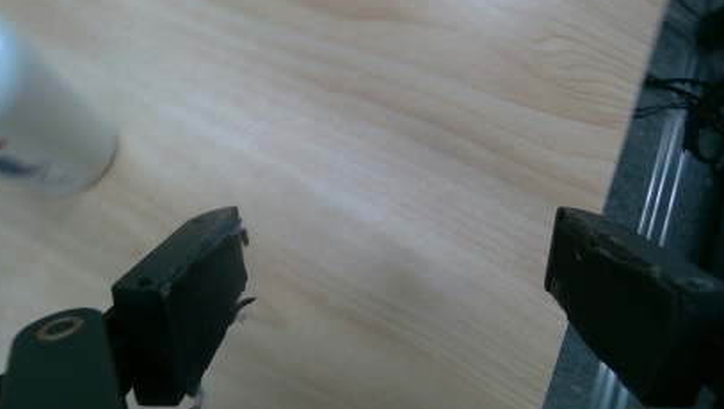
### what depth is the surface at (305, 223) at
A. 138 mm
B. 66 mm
A.

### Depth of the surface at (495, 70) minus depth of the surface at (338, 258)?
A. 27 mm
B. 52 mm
A.

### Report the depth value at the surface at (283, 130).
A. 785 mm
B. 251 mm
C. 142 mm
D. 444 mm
C.

